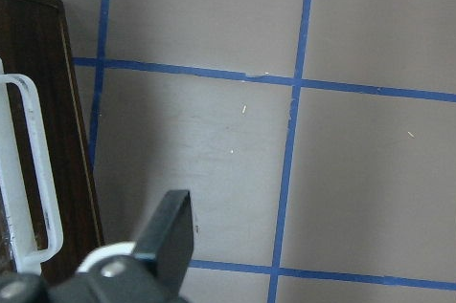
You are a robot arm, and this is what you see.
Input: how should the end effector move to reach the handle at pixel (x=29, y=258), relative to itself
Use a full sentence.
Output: The gripper-frame move from the fingertips to the handle is 9.4 in left, 5.7 in down and 7.3 in forward.
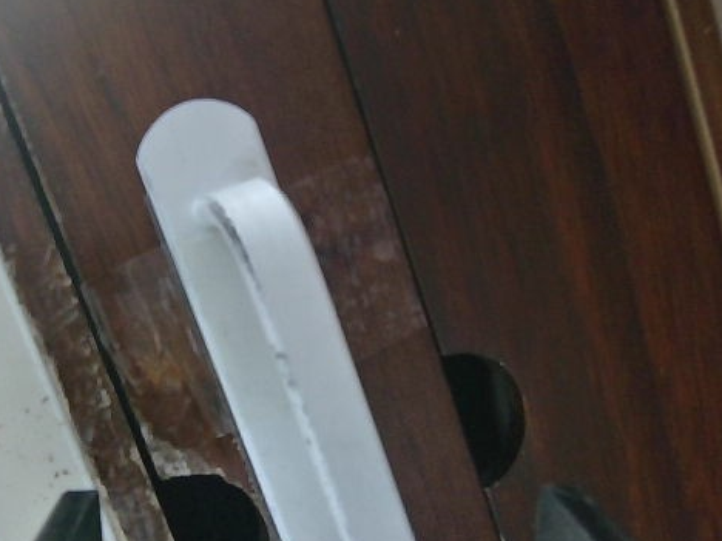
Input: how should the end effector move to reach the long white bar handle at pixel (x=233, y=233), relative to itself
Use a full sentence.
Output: The gripper-frame move from the fingertips to the long white bar handle is 0.7 in left, 2.2 in up and 0.2 in back.
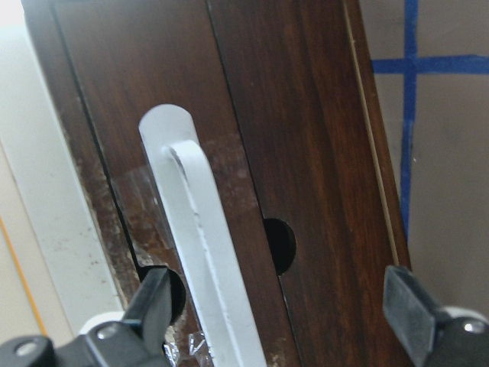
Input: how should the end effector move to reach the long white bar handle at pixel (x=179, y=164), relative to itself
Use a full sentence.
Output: The gripper-frame move from the fingertips to the long white bar handle is 1.8 in left, 1.7 in up and 0.8 in forward.
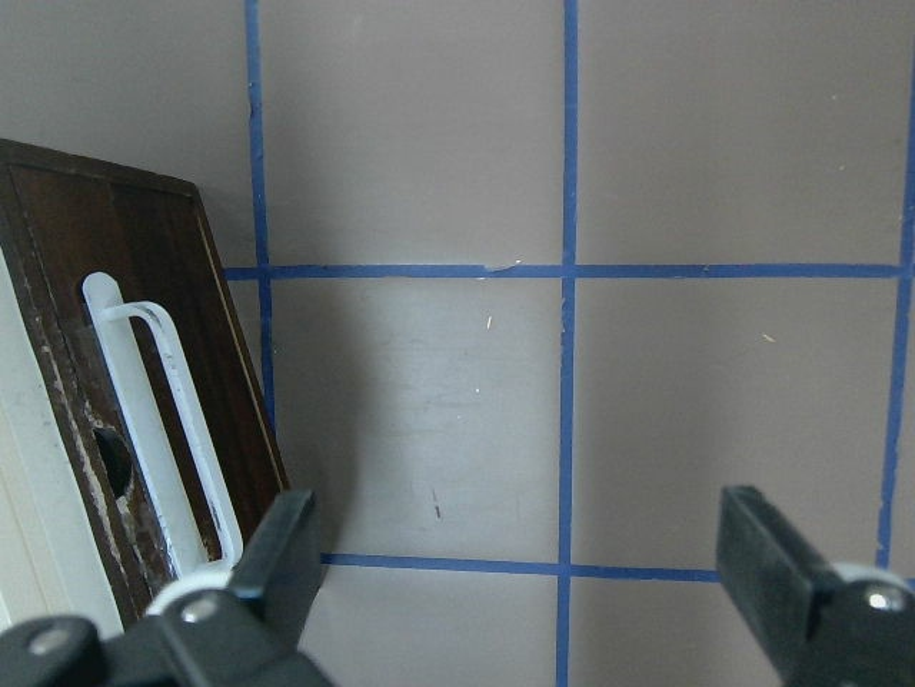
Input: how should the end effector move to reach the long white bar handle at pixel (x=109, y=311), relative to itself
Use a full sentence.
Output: The gripper-frame move from the fingertips to the long white bar handle is 8.4 in left, 0.4 in up and 8.2 in forward.
